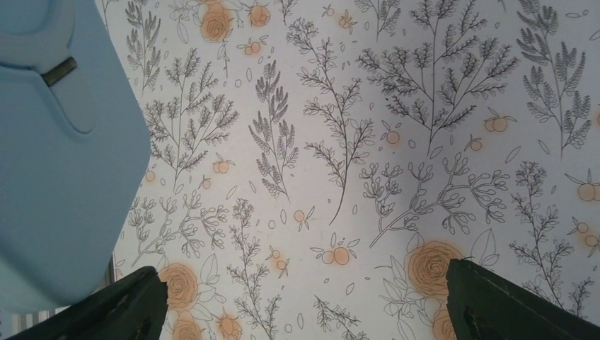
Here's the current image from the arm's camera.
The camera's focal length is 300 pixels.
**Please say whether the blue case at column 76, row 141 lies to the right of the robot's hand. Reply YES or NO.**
NO

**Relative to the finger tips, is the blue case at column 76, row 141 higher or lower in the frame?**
higher

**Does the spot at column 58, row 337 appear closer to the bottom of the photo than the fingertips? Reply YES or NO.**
YES

